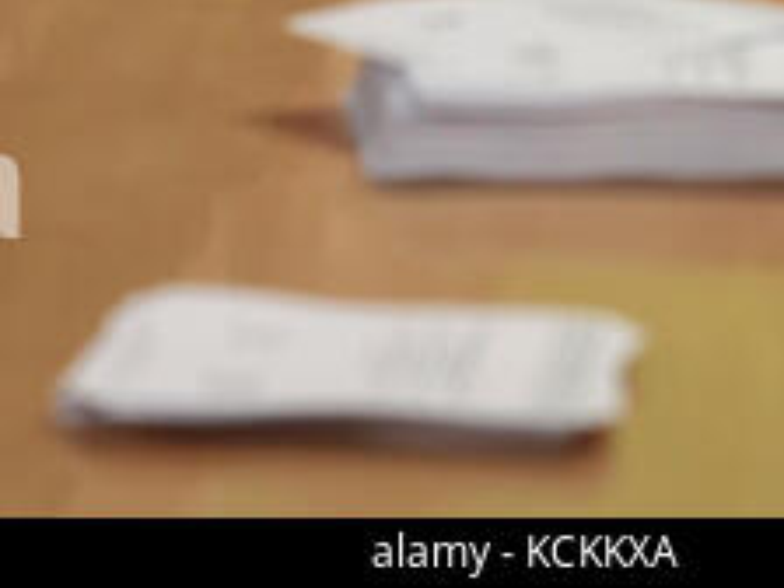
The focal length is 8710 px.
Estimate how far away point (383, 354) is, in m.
2.982
